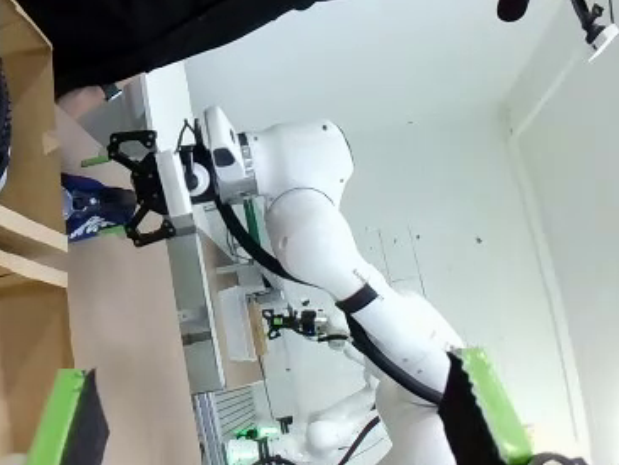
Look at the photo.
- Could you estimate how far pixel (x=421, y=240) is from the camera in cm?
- Roughly 379 cm.
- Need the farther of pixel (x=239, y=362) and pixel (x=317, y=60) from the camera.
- Pixel (x=317, y=60) lies farther out.
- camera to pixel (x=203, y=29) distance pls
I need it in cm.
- Approximately 81 cm.
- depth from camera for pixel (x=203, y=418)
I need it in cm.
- 188 cm, roughly.
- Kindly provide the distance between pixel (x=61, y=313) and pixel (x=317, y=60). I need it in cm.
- Close to 296 cm.
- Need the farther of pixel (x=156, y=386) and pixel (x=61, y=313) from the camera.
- That would be pixel (x=156, y=386).
